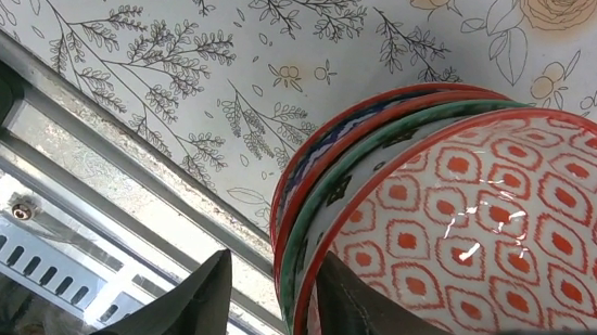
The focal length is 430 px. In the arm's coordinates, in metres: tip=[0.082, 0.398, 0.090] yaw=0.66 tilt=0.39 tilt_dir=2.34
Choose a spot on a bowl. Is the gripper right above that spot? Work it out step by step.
Bowl: at (484, 229)
Going straight down, the gripper lands at: (281, 164)
Offset right in the picture ≈ 0.086 m
Offset up in the picture ≈ -0.006 m
Picture right, in the arm's axes = (cos(yaw), sin(yaw)) = (cos(0.66), sin(0.66)) = (0.790, 0.613)
Picture up, in the arm's axes = (-sin(yaw), cos(yaw)) = (-0.613, 0.790)
Move = offset right * picture right + offset up * picture up = 0.086 * (0.790, 0.613) + (-0.006) * (-0.613, 0.790) = (0.072, 0.048) m
New position = tip + move = (0.082, 0.398) + (0.072, 0.048) = (0.154, 0.446) m
Length of the move = sqrt(0.072^2 + 0.048^2) = 0.087 m
Lined up (within 0.02 m)? 0.087 >= 0.02, so no
